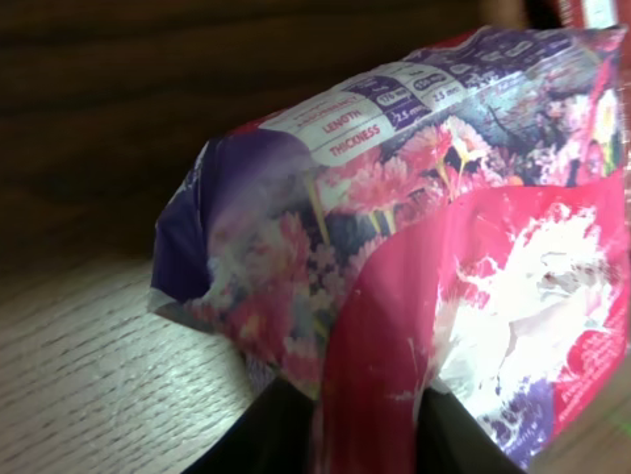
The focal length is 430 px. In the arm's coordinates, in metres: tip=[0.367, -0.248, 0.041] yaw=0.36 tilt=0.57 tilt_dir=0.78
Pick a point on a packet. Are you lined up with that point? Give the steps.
Packet: at (393, 225)
Spot straight below the gripper: (274, 312)
Gap right in the picture ≈ -0.001 m
Gap up in the picture ≈ 0.040 m
Picture right, in the arm's axes = (cos(yaw), sin(yaw)) = (cos(0.36), sin(0.36)) = (0.936, 0.352)
Picture up, in the arm's axes = (-sin(yaw), cos(yaw)) = (-0.352, 0.936)
Move = gap right × picture right + gap up × picture up = -0.001 × (0.936, 0.352) + 0.040 × (-0.352, 0.936) = (-0.015, 0.037) m
Goal = tip + move = (0.367, -0.248) + (-0.015, 0.037) = (0.352, -0.211) m
Distance to move = √((-0.015)² + 0.037²) = 0.040 m
Lined up (within 0.02 m)? 0.040 ≥ 0.02, so no
